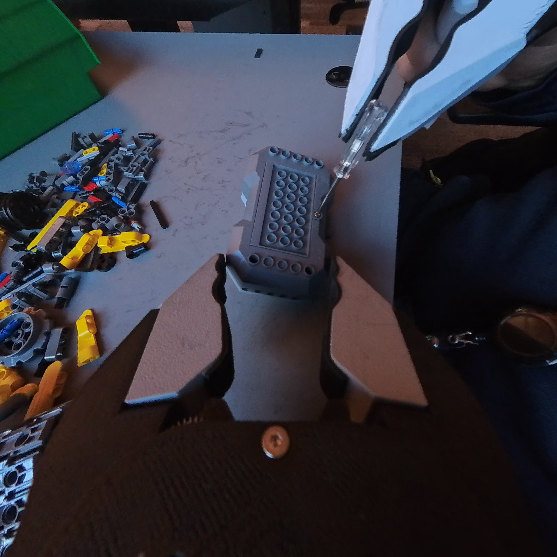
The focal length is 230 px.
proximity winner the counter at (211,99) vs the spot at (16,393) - The spot at (16,393).
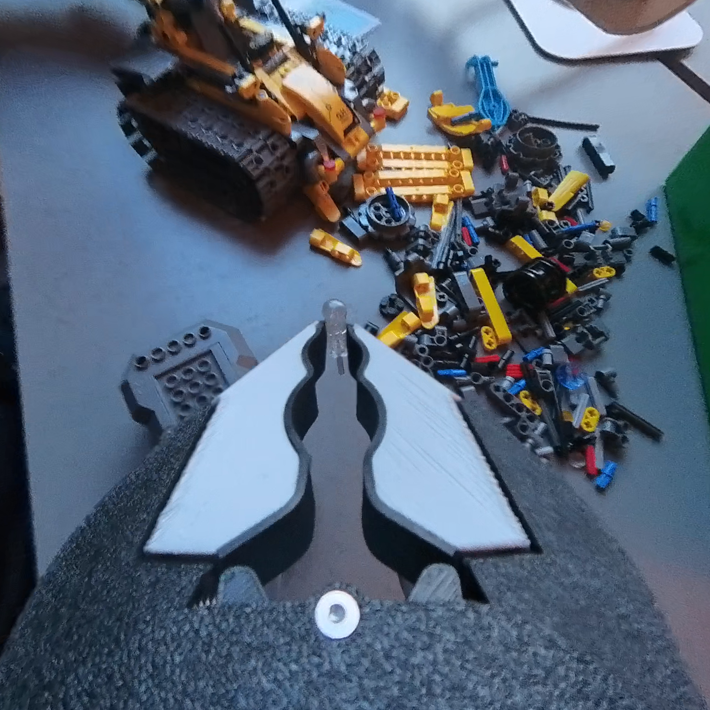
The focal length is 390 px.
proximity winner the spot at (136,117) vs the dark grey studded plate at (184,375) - The dark grey studded plate at (184,375).
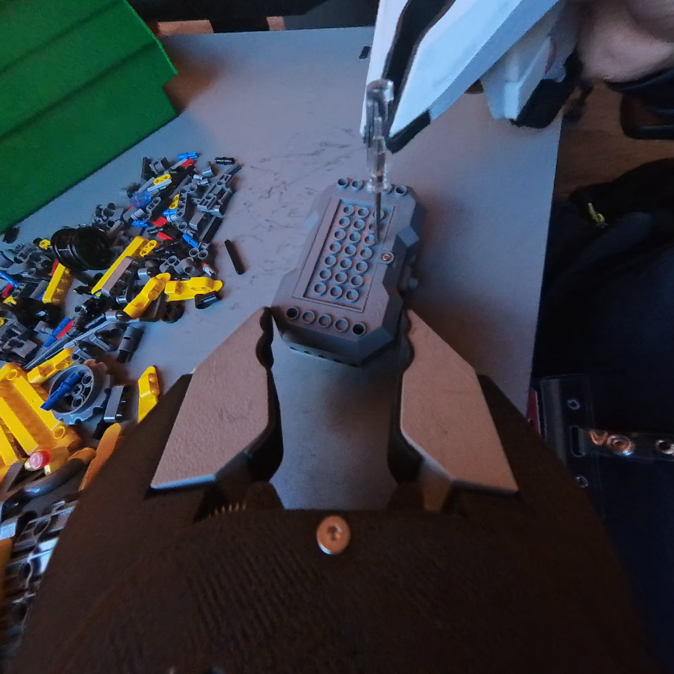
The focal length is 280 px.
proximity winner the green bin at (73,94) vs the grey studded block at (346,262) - The grey studded block.
